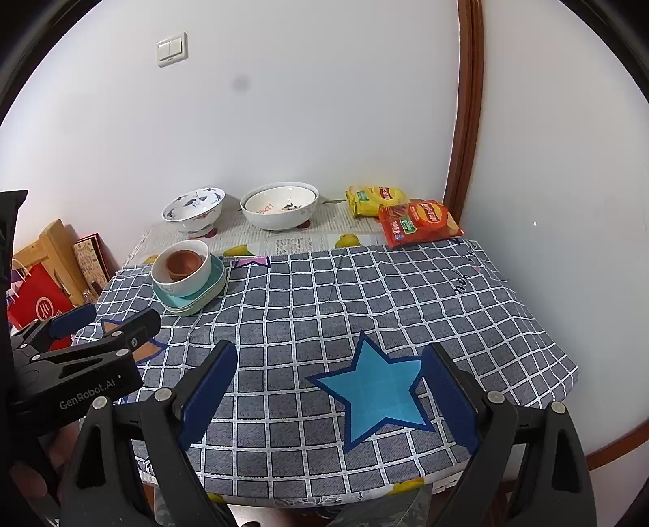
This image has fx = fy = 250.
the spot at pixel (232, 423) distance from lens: 0.265 meters
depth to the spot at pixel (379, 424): 0.268 meters
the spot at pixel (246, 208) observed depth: 0.590 meters
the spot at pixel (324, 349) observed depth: 0.352 meters
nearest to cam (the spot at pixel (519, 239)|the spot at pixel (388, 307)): The spot at pixel (388, 307)
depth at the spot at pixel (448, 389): 0.086 meters
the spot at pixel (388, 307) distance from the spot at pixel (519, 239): 0.409 meters
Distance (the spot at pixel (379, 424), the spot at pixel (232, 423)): 0.187 meters
